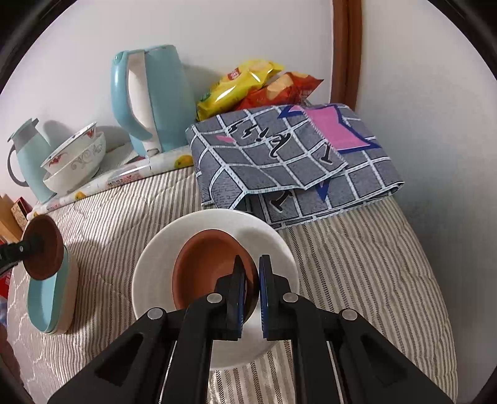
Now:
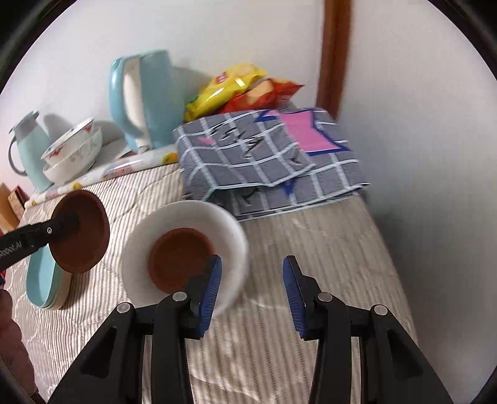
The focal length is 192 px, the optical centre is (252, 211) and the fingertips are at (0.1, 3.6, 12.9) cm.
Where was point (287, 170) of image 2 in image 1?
[320, 170]
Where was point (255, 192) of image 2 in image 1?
[287, 196]
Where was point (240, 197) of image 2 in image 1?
[270, 203]
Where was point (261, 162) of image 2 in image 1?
[291, 161]
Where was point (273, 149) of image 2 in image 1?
[302, 148]
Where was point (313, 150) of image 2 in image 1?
[344, 148]
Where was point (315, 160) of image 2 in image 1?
[347, 158]
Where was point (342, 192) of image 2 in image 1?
[379, 192]
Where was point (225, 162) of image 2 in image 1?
[251, 163]
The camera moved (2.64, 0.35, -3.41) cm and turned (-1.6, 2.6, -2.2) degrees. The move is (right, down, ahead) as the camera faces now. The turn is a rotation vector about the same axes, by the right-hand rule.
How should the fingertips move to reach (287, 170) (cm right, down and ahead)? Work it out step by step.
In image 1: (320, 170)
Lens distortion: too large to triangulate
Estimated depth ≈ 25.5 cm
Right of the camera ≈ 4.8 cm
Down from the camera ≈ -5.6 cm
From the fingertips = (right, down, depth) − fingertips = (4.8, -5.6, 25.5) − (0.1, 3.6, 12.9) = (4.7, -9.2, 12.6) cm
Would the fingertips close on that exact spot? no
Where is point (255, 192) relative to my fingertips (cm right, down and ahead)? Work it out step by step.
In image 1: (287, 196)
Lens distortion: small
With the camera's turn undone = (287, 196) rotated by (1.6, -2.6, 2.2) degrees = (279, 192)
Parallax in x = 279 − 255 = 24 px
Pixels from centre = 279 − 252 = 27 px
Depth = (focal length × move right − pixels from centre × move ahead) ÷ parallax = (192 × 2.64 − 27 × (-3.41)) ÷ 24 = (506.88 − (-92.07)) ÷ 24 = 598.95 ÷ 24 = 25.0 cm
Right of the camera = (x − centre x) × depth ÷ focal length = (255 − 252) × 25.0 ÷ 192 = 0.4 cm
Down from the camera = (y − centre y) × depth ÷ focal length = (192 − 211) × 25.0 ÷ 192 = -2.5 cm
From the fingertips = (right, down, depth) − fingertips = (0.4, -2.5, 25.0) − (0.1, 3.6, 12.9) = (0.3, -6.1, 12.1) cm
Would the fingertips close on that exact spot? no
